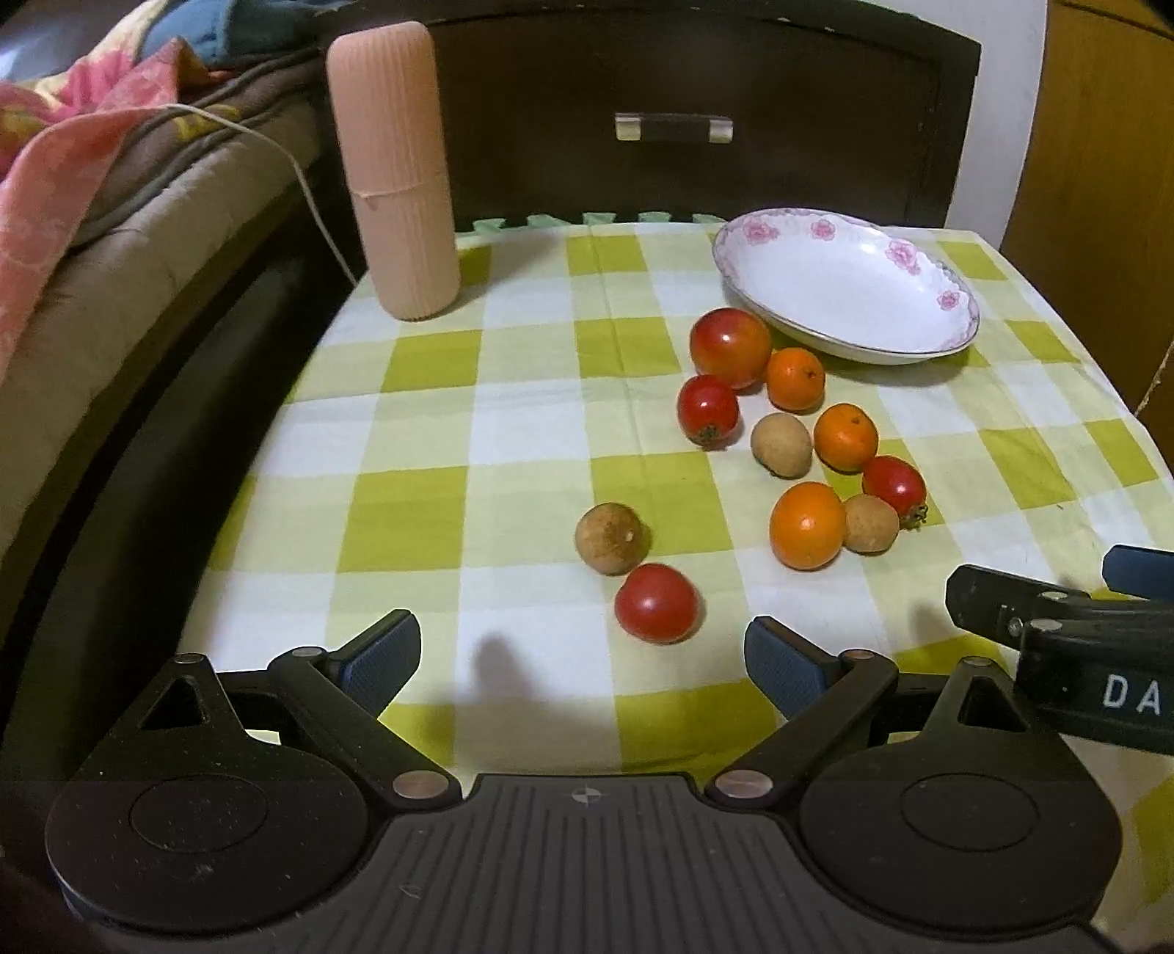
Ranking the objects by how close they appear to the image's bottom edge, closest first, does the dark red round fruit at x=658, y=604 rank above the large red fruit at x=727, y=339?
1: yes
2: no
1

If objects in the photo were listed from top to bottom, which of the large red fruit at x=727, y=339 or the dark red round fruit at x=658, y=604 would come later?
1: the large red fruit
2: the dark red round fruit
2

